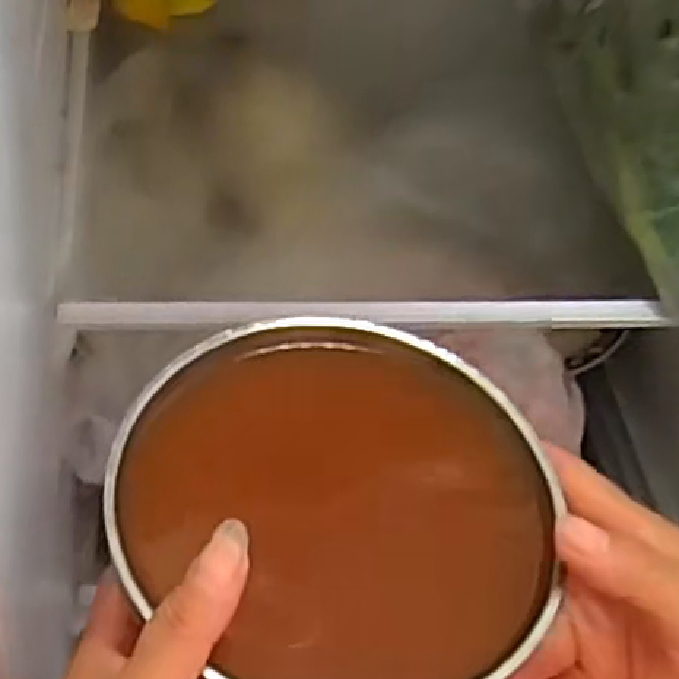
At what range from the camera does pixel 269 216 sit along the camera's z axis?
66.9 cm

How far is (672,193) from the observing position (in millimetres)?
491

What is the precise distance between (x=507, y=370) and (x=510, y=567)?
0.224 metres

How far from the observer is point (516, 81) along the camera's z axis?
2.164ft

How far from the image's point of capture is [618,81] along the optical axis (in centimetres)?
52.6

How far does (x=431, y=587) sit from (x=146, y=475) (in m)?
0.105

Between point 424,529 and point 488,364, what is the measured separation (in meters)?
0.211

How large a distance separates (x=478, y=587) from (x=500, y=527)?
0.074 ft

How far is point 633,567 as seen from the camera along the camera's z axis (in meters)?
0.340

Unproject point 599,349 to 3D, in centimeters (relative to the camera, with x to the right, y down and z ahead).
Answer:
(18.2, 0.7, 77.6)

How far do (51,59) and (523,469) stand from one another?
347 mm

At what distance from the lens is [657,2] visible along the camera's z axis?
0.507m

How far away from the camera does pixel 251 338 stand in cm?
39.8

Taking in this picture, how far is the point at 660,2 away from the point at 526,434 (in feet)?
0.775

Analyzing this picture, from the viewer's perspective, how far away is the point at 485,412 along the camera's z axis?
398mm

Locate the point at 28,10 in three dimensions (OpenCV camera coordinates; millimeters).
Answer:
(-163, -172, 539)

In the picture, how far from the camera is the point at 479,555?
0.371 m

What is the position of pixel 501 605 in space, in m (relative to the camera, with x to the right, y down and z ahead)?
(0.053, 0.089, 0.362)
